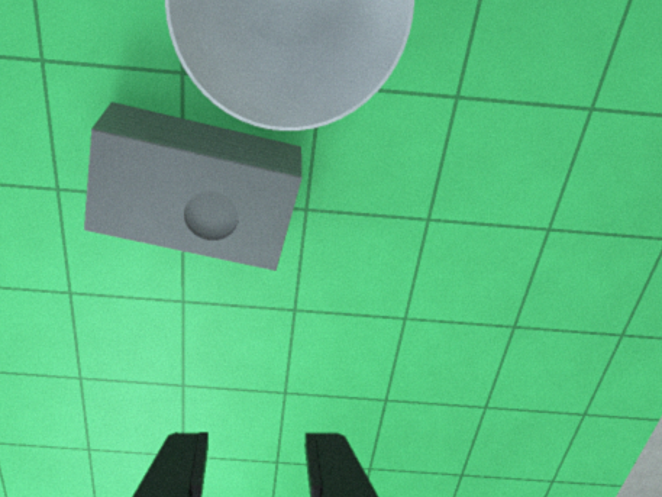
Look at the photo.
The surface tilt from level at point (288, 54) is 54°.
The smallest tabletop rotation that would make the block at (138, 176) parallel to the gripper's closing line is 12°.
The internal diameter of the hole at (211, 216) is 0.9in.
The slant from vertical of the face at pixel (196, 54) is 18°.
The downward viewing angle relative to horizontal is 60°.
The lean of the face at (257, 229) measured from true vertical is 90°.
